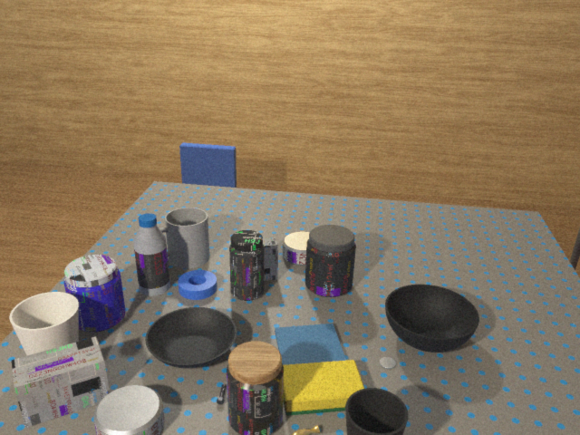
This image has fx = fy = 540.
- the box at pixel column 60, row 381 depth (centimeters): 69.3
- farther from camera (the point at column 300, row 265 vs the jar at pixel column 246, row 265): point at column 300, row 265
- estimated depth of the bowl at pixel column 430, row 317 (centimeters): 91.4
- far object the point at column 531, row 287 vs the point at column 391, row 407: point at column 531, row 287
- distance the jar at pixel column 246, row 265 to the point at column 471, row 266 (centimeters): 46.7
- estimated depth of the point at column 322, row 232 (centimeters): 96.7
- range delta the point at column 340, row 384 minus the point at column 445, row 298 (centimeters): -16.8
